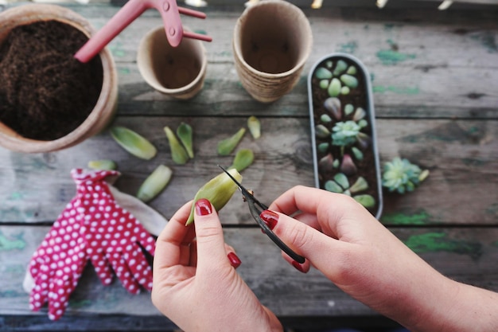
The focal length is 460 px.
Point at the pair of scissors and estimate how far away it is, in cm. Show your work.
Pixel: (255, 215)
Edge pixels: (219, 165), (299, 263)
Apparent span = √((299 - 219)² + (263 - 165)²) = 127 px
Real span ≈ 11.1 cm
Distance from the camera = focal length × real span / apparent span = 460 × 11.1 / 127 = 40.2 cm
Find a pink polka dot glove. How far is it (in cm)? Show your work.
Pixel: (91, 244)
Edge pixels: (37, 309), (118, 173)
Apparent span = √((118 - 37)² + (309 - 173)²) = 158 px
Real span ≈ 17.8 cm
Distance from the camera = focal length × real span / apparent span = 460 × 17.8 / 158 = 51.8 cm
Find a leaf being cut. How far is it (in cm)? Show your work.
Pixel: (217, 191)
Edge pixels: (185, 223), (239, 173)
Apparent span = √((239 - 185)² + (223 - 173)²) = 74 px
Real span ≈ 6.9 cm
Distance from the camera = focal length × real span / apparent span = 460 × 6.9 / 74 = 42.9 cm
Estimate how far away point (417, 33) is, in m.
0.572
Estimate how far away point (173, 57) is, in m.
0.526
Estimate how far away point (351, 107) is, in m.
0.531
